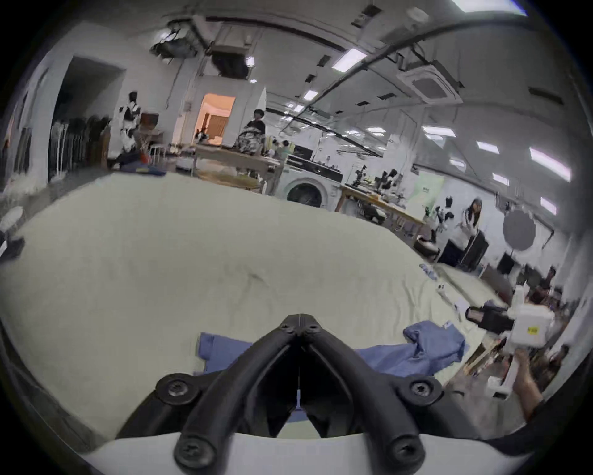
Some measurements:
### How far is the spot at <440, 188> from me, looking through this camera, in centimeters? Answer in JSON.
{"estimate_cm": 388}

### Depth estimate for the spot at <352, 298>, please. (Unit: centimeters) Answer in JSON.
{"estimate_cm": 46}

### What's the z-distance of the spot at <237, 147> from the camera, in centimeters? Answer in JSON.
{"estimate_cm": 154}

